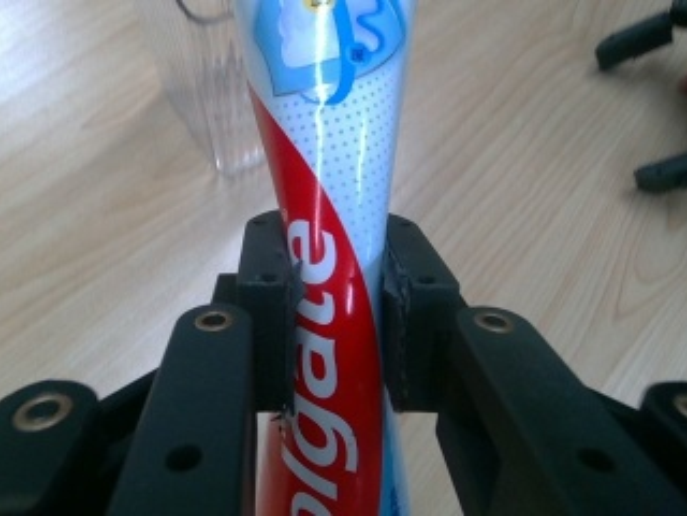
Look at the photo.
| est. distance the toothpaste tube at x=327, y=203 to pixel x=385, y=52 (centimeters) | 2.9 |
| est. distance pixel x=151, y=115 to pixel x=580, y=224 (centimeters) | 25.8 |
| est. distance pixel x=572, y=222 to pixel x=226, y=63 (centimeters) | 21.2 |
